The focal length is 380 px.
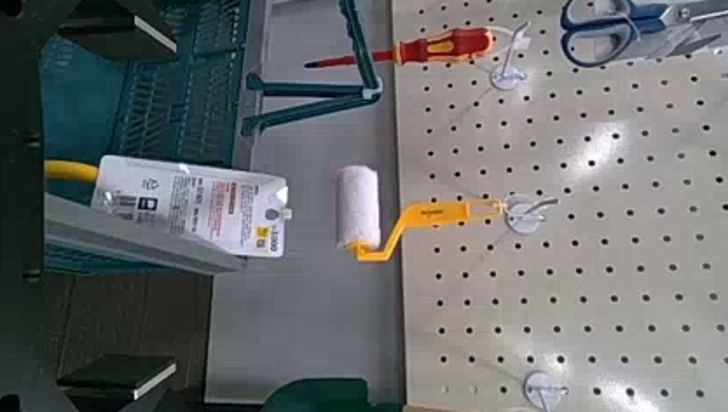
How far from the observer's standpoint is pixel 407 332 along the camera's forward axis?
40.9 centimetres

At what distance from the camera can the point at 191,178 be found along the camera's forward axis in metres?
0.293

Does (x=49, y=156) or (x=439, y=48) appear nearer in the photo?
(x=49, y=156)

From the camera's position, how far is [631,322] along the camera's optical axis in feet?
1.206

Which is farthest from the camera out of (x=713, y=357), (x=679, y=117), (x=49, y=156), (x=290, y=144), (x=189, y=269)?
(x=290, y=144)

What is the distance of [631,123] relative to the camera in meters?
0.411

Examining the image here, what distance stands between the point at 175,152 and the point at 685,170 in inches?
19.98

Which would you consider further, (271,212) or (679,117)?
(679,117)

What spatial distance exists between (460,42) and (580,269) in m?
0.265

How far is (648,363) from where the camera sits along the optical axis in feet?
1.171

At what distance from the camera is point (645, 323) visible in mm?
365

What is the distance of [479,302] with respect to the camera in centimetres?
40.1

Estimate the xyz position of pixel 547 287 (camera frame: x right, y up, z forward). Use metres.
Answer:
(0.191, -0.085, 0.390)

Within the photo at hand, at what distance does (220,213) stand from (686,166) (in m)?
0.461

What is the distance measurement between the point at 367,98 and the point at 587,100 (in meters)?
0.280

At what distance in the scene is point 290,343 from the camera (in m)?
0.464

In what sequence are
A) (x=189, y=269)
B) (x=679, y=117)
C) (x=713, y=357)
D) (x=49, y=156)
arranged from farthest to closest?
(x=679, y=117) → (x=713, y=357) → (x=49, y=156) → (x=189, y=269)

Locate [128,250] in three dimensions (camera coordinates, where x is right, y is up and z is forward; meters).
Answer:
(-0.135, -0.026, 0.215)

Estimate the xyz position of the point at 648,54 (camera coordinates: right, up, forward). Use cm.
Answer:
(27.1, 14.4, 35.5)

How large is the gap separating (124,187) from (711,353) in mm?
528

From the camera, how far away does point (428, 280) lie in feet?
1.370

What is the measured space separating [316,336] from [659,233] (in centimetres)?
39.0
